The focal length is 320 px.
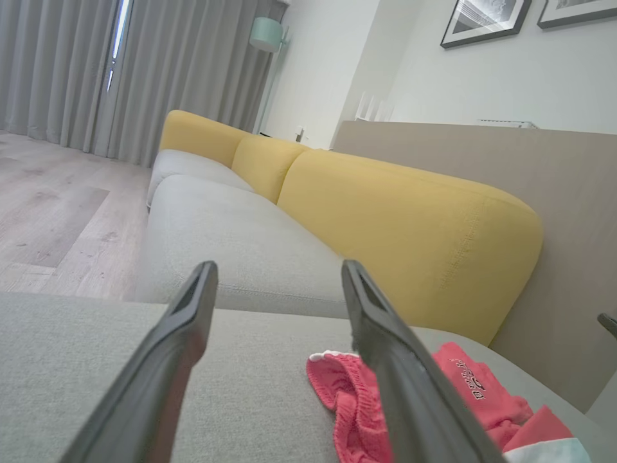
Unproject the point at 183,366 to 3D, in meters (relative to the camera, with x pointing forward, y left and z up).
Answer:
(0.070, 0.029, -0.032)

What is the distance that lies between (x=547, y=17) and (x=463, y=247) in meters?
1.11

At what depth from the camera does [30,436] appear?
0.17m

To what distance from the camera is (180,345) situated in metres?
0.07

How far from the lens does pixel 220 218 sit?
86.8 centimetres

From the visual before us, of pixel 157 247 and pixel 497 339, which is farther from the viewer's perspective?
pixel 497 339

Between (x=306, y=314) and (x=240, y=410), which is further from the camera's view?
(x=306, y=314)

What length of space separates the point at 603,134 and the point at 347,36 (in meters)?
1.64

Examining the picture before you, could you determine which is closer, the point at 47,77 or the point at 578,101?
the point at 578,101

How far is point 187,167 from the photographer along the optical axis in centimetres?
169.6

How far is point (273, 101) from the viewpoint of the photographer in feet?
10.14

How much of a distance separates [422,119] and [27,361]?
6.122 ft

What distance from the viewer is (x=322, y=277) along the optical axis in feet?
2.40

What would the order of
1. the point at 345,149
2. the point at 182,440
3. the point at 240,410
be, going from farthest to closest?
the point at 345,149
the point at 240,410
the point at 182,440

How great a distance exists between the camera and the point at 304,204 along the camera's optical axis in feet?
4.67

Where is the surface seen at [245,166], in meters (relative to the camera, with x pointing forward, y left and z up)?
(2.301, 0.463, 0.473)

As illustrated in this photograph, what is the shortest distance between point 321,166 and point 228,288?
3.066ft

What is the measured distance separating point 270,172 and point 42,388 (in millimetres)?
1696

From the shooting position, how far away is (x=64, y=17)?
2.54m

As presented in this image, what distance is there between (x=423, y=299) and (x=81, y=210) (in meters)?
1.61

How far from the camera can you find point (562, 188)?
882mm

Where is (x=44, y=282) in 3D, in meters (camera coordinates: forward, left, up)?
(0.872, 0.808, -0.156)

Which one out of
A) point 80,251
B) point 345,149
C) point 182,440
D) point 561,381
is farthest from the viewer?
point 345,149
